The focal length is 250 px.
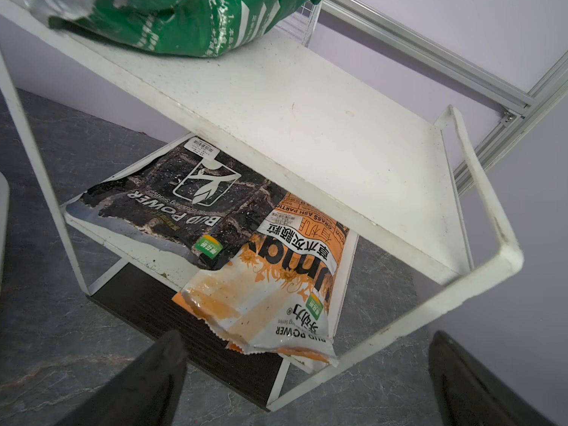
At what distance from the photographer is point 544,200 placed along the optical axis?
0.412 meters

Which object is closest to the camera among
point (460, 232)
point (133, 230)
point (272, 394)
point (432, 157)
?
point (460, 232)

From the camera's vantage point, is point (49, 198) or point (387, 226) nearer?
point (387, 226)

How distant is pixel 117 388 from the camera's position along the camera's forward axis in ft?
0.246

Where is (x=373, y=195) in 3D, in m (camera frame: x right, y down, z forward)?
(0.051, -0.009, 0.139)

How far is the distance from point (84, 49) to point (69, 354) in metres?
0.350

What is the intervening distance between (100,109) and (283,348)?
0.610 meters

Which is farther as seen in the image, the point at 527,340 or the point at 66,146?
the point at 66,146

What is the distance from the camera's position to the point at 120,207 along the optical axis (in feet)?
0.836

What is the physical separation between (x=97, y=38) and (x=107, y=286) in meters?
0.342

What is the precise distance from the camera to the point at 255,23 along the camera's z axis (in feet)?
0.583

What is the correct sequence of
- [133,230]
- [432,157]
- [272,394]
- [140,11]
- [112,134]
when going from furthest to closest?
[112,134]
[272,394]
[133,230]
[432,157]
[140,11]

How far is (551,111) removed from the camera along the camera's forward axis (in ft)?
1.392

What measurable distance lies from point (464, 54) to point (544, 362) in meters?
0.467

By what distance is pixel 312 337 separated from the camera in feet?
0.704

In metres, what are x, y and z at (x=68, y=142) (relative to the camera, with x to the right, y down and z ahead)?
(-0.419, -0.130, 0.529)

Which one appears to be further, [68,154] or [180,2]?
[68,154]

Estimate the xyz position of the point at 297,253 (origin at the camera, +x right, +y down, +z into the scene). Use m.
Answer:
(0.016, 0.038, 0.262)

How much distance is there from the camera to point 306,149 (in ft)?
0.470

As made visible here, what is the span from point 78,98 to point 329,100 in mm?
596

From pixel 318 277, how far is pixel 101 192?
0.762 feet

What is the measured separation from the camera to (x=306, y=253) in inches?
10.32

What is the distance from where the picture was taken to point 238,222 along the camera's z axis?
0.826ft
